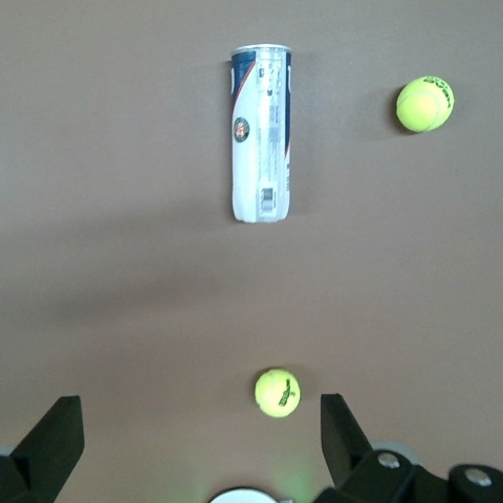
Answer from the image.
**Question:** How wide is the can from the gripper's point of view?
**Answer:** 0.071 metres

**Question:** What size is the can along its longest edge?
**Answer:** 0.212 metres

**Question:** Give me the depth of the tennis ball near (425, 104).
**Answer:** 0.496 metres

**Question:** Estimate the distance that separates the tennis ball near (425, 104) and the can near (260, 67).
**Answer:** 0.210 metres

